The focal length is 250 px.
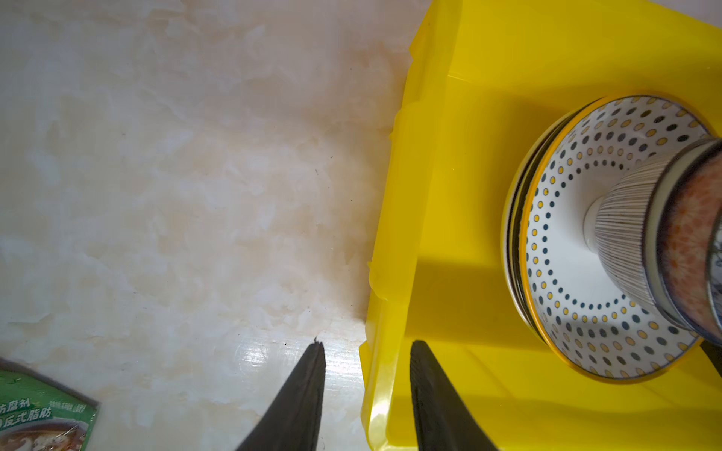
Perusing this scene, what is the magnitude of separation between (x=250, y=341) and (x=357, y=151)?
171 millimetres

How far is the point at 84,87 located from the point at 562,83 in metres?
0.35

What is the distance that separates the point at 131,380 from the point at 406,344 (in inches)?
8.47

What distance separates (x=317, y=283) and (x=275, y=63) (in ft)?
0.55

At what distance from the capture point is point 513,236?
0.566 ft

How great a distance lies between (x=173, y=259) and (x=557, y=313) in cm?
29.7

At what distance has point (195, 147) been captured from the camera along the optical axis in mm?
192

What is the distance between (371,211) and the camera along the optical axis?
216 millimetres

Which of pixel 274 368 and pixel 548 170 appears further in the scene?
pixel 274 368

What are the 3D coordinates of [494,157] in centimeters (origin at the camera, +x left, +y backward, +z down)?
(-10.9, -21.4, -4.6)

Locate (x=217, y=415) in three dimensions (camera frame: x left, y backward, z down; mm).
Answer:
(122, -209, 154)

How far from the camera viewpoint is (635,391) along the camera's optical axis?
0.20 m

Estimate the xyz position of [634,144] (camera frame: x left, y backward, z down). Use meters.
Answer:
(-0.198, -0.186, -0.048)

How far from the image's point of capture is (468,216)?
8.52 inches

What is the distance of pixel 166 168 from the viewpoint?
0.624ft

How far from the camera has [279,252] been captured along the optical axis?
20.7 cm

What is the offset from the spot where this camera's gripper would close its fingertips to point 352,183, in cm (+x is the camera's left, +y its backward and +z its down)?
(0.9, -11.8, -7.6)

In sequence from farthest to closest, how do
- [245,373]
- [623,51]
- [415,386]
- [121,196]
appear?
[245,373], [121,196], [623,51], [415,386]

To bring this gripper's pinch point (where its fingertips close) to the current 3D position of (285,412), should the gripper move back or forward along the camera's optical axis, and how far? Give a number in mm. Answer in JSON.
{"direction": "back", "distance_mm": 32}

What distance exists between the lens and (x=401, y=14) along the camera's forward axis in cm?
21.0

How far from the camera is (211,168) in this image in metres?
0.20

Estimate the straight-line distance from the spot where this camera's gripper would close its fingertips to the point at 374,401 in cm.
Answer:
5.6

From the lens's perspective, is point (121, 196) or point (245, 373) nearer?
point (121, 196)

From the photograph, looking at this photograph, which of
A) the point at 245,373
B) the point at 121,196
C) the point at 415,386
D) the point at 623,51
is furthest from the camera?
the point at 245,373

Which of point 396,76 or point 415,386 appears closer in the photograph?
point 415,386

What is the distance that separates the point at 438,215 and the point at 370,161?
72mm

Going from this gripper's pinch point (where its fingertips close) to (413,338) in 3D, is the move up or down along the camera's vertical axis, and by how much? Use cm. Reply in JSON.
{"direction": "down", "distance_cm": 4.2}
